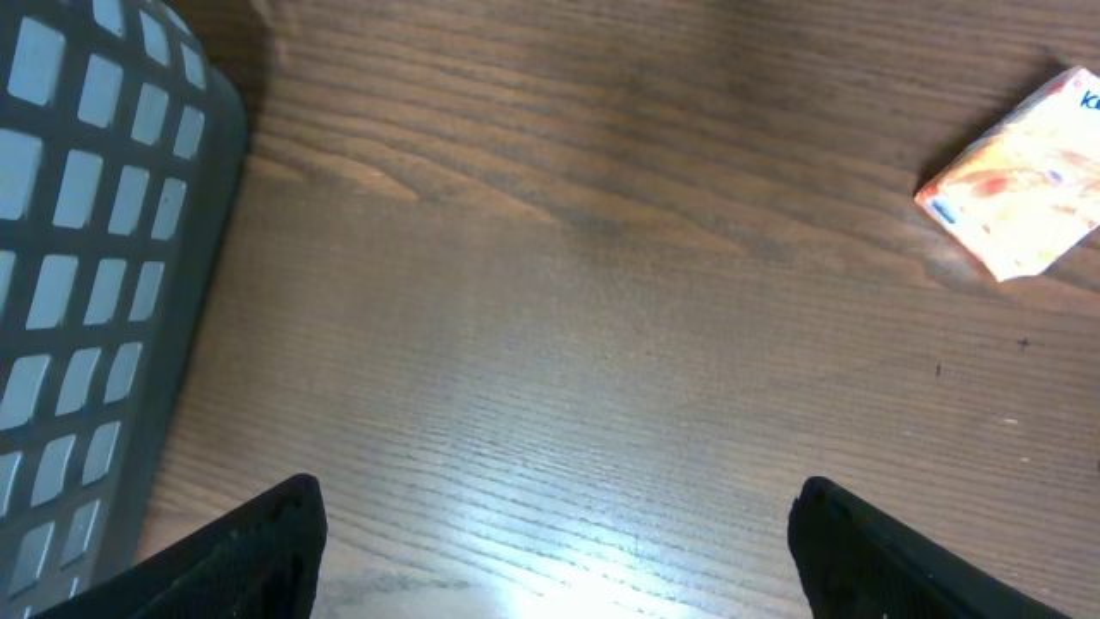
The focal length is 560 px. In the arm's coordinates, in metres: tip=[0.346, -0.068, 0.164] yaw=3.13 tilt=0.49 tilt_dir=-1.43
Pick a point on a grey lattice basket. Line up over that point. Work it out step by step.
Grey lattice basket: pixel (121, 109)
Going straight down, the gripper lands at: (581, 391)
Gap right in the image ≈ -0.164 m
Gap up in the image ≈ 0.107 m
Image right, in the arm's axes = (cos(yaw), sin(yaw)) = (cos(3.13), sin(3.13)) = (-1.000, 0.012)
Image up, in the arm's axes = (-sin(yaw), cos(yaw)) = (-0.012, -1.000)
Move = gap right × image right + gap up × image up = -0.164 × (-1.000, 0.012) + 0.107 × (-0.012, -1.000) = (0.163, -0.109) m
Target = tip + move = (0.346, -0.068) + (0.163, -0.109) = (0.509, -0.177) m
Distance to move = √(0.163² + (-0.109)²) = 0.196 m
Lined up before moving (within 0.02 m)? 0.196 ≥ 0.02, so no
